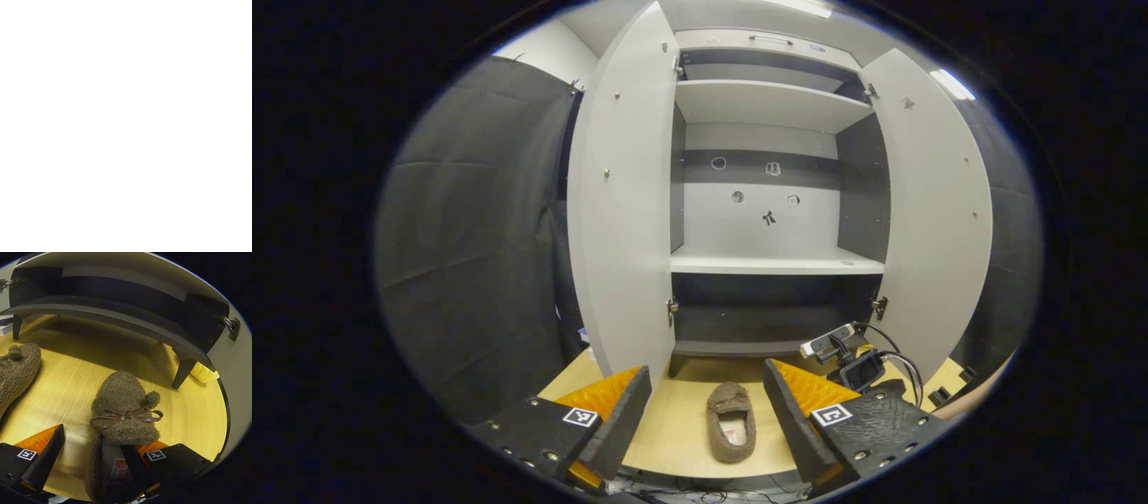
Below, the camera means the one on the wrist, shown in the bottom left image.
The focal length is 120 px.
**Please report the distance between the lens and the wooden floor at pixel (64,381). (Unit: centimetres) No need to be exact.**
17 cm from the camera.

**Please report the distance between the lens and the cabinet leg at pixel (182,369). (Unit: centimetres) No need to be exact.**
23 cm from the camera.

**Please report the distance between the lens and the point at (91,298). (Unit: centimetres) No need to be exact.**
23 cm from the camera.

**Please report the distance between the lens and the dark bottom shelf at pixel (112,318). (Unit: centimetres) No need to be exact.**
14 cm from the camera.

**Please report the distance between the lens and the point at (135,318). (Unit: centimetres) No need to be exact.**
16 cm from the camera.

**Please report the distance between the lens and the point at (54,409). (Unit: centimetres) No need to be exact.**
13 cm from the camera.

**Given the point at (128,320) and the point at (78,459), return the one farther from the camera.**
The point at (128,320) is the farther one.

